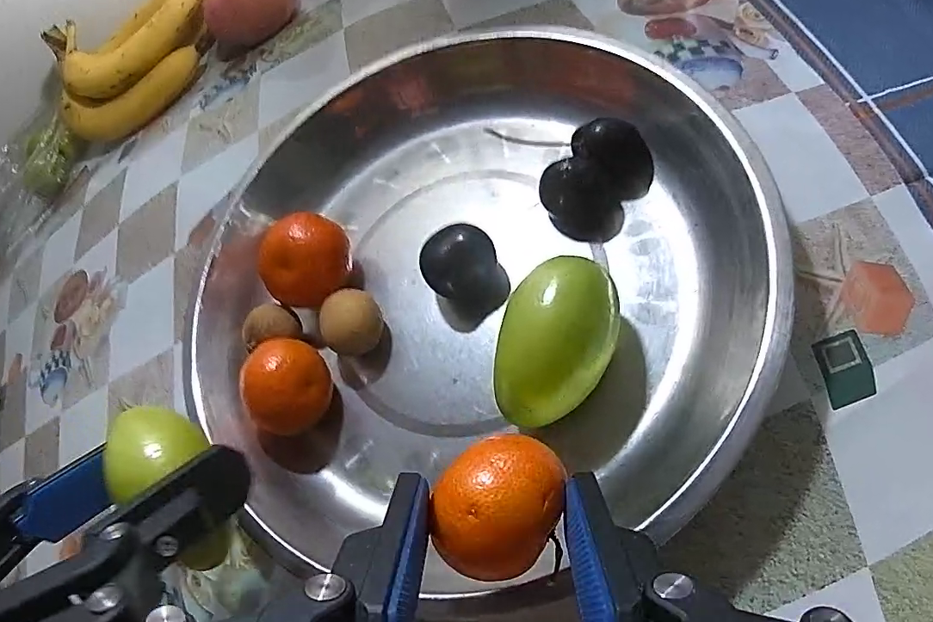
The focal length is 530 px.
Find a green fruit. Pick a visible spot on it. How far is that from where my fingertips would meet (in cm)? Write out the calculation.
Where the fingertips would meet: pixel (494, 498), depth ≈ 12.9 cm
Green fruit: pixel (558, 338), depth ≈ 15.1 cm
Ahead = object depth - fingertip depth = 15.1 - 12.9 = 2.2 cm
Right of the fingertips ≈ 1.8 cm
Down from the fingertips ≈ -4.1 cm
Straight-line distance = √(ahead² + right² + down²) = √(2.2² + 1.8² + (-4.1)²) = 5.0 cm
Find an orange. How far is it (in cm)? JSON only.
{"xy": [500, 497], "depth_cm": 11.2}
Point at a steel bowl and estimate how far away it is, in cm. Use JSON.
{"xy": [447, 132], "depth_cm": 23.1}
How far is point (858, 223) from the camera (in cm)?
16.4
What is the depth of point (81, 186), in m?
0.355
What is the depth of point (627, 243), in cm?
19.1
